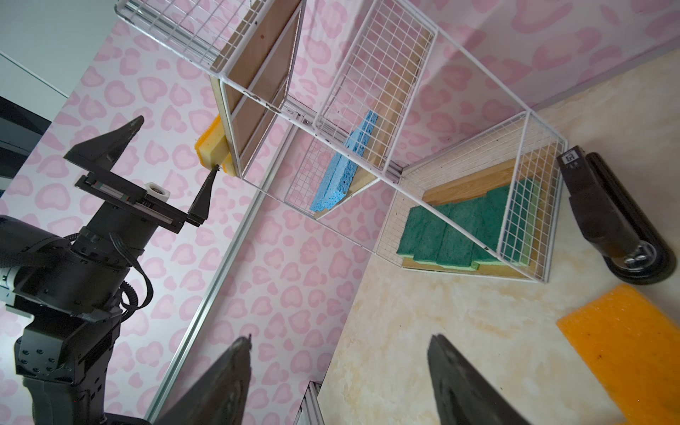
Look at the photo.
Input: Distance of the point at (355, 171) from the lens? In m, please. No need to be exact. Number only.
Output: 0.29
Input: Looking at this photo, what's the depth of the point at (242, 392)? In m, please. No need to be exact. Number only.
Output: 0.09
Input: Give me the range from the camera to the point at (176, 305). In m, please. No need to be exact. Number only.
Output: 0.68
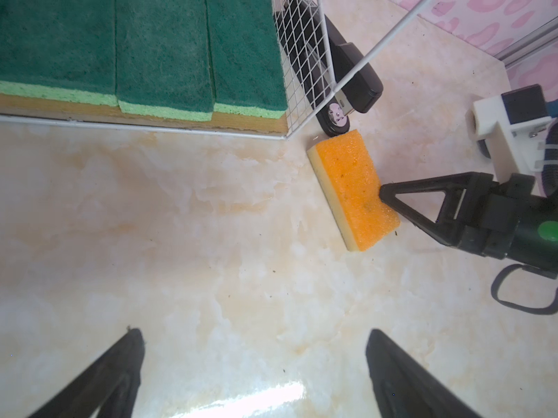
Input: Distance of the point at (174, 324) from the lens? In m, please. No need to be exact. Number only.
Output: 0.17
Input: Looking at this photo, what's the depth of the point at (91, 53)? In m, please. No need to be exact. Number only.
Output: 0.15
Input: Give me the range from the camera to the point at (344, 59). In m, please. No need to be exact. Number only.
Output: 0.25
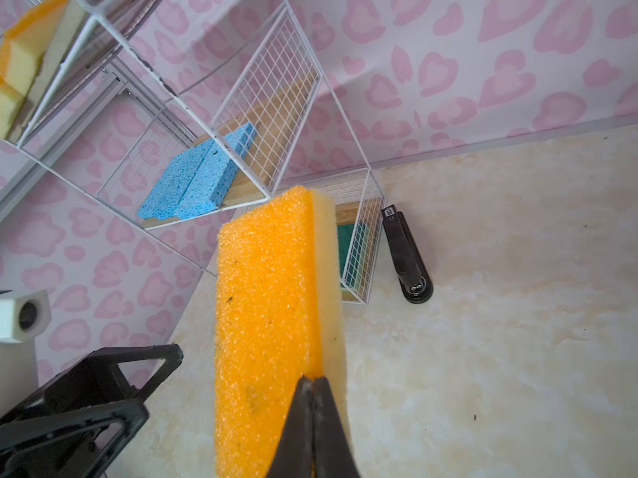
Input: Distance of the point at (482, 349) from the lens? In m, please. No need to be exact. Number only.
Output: 0.32
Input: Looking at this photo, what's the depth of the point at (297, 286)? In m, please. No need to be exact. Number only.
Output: 0.10
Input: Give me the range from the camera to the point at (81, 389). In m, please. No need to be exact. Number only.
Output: 0.22
